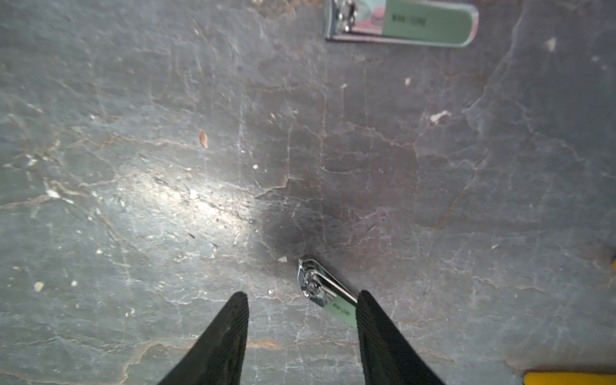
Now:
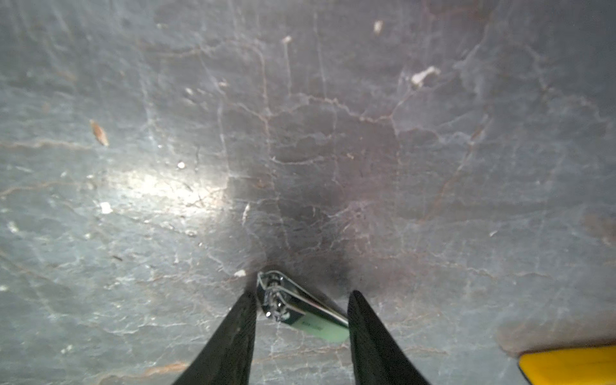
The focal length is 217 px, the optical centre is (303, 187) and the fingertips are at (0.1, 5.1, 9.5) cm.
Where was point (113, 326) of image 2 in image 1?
[172, 296]
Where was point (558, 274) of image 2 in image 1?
[555, 291]
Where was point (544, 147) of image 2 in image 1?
[534, 177]
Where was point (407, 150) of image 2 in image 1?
[424, 170]
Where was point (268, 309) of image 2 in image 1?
[304, 291]
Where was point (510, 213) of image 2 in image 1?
[509, 230]
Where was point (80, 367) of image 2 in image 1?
[135, 332]
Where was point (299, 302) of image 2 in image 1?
[331, 286]
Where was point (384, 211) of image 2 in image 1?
[404, 218]
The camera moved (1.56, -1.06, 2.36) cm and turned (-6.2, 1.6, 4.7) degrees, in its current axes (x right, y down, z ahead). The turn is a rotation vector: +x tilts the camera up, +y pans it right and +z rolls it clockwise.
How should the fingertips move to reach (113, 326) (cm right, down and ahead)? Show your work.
Match in image 1: (172, 296)
Lens distortion: small
Corrected for the turn = (172, 296) rotated by (6.2, -1.6, -4.7) degrees = (179, 280)
Shift in x = 179 - 113 = 66 px
Pixels from centre = 179 - 303 = -124 px
Depth = (focal length * move right - pixels from centre * move ahead) / shift = (217 * 1.56 - (-124) * 2.36) / 66 = (338.52 - (-292.64)) / 66 = 631.16 / 66 = 9.6 cm
Right of the camera ~ -8.4 cm
Down from the camera ~ 5.8 cm
Offset = (right, down, depth) - fingertips = (-8.4, 5.8, 9.6) - (0.1, 5.1, 9.5) = (-8.5, 0.7, 0.1) cm
Would the fingertips close on that exact spot? no
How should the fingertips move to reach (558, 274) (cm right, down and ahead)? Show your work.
Match in image 1: (555, 291)
Lens distortion: small
Corrected for the turn = (555, 291) rotated by (6.2, -1.6, -4.7) degrees = (538, 242)
Shift in y = 242 - 274 = -32 px
Pixels from centre = 242 - 187 = 55 px
Depth = (focal length * move down - pixels from centre * move ahead) / shift = (217 * (-1.06) - 55 * 2.36) / (-32) = (-230.02 - 129.8) / (-32) = -359.82 / (-32) = 11.2 cm
Right of the camera ~ 13.2 cm
Down from the camera ~ 4.2 cm
Offset = (right, down, depth) - fingertips = (13.2, 4.2, 11.2) - (0.1, 5.1, 9.5) = (13.1, -0.9, 1.7) cm
Would the fingertips close on that exact spot? no
